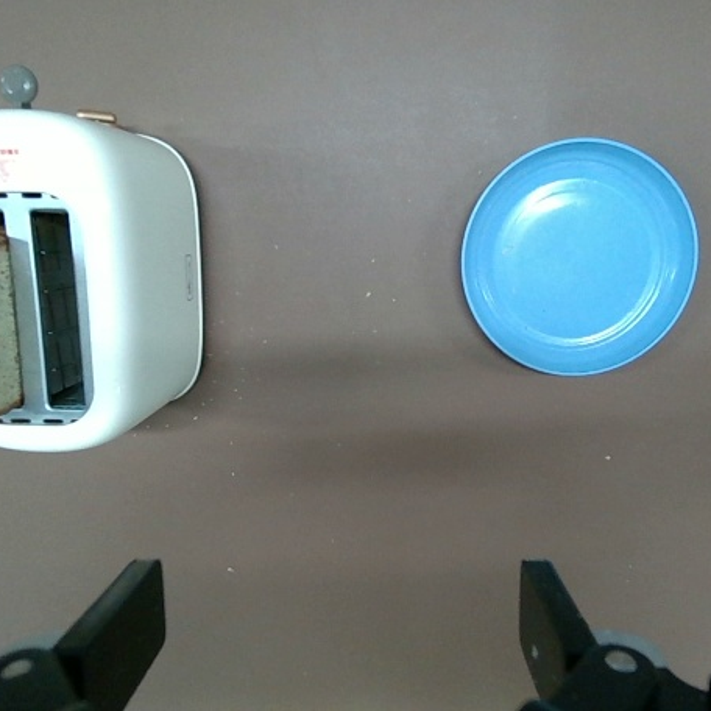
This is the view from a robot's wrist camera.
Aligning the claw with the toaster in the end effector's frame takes 16 cm to the left and 9 cm up.
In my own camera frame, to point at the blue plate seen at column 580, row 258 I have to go up.
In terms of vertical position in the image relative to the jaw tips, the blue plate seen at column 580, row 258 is further up.
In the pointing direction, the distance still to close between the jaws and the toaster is 24 cm.
